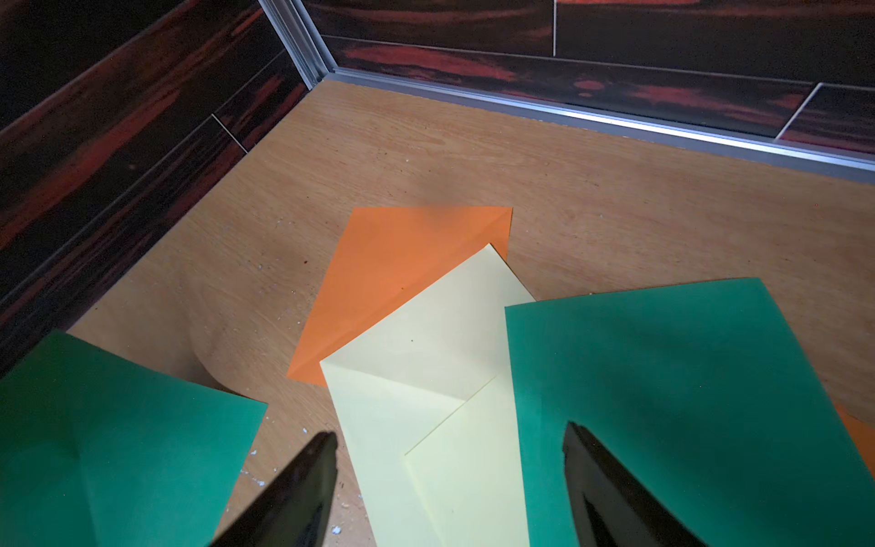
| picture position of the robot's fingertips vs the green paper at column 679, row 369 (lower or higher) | lower |
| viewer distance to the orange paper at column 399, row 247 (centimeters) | 32.5 |
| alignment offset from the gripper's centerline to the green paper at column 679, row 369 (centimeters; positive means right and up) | [16.3, -6.5] |
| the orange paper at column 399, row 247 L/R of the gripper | left |
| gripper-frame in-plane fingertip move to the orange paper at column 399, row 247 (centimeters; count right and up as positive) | [-4.8, -3.6] |
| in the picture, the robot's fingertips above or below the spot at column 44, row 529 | above |
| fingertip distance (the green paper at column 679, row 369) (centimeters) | 20.3 |
